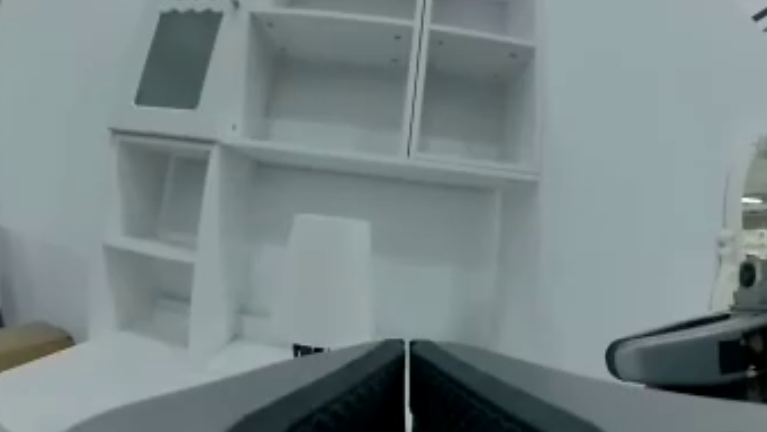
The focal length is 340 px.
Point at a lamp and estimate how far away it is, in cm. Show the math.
Pixel: (326, 273)
Endpoints: (283, 281), (372, 281)
Span in the image = 372 − 283 = 89 px
Real span ≈ 12.2 cm
Depth = focal length × real span / span in the image = 340 × 12.2 / 89 = 46.6 cm
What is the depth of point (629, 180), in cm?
98.1
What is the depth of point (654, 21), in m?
1.082
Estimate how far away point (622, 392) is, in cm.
6.3
